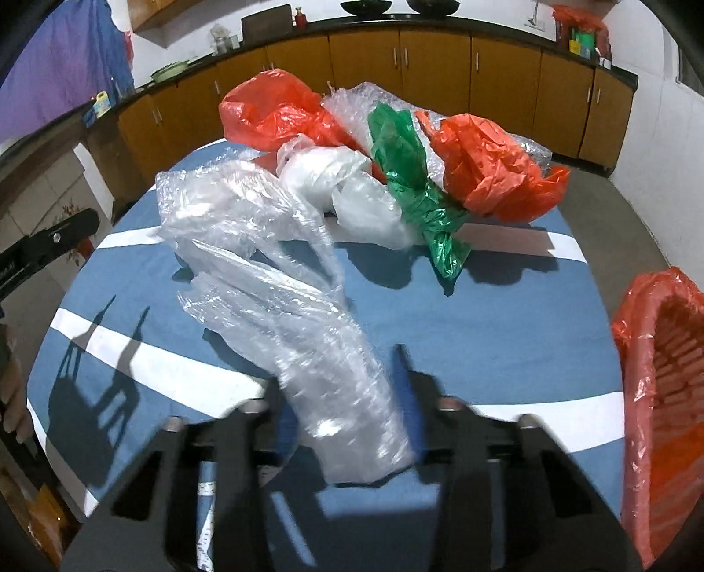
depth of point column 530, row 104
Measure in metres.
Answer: 1.027 m
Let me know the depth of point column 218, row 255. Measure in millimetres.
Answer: 112 mm
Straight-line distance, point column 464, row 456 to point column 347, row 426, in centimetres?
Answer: 4.5 cm
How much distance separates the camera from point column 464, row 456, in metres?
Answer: 0.055 m
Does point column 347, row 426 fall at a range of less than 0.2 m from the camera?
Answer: Yes
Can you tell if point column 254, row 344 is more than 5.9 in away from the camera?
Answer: No
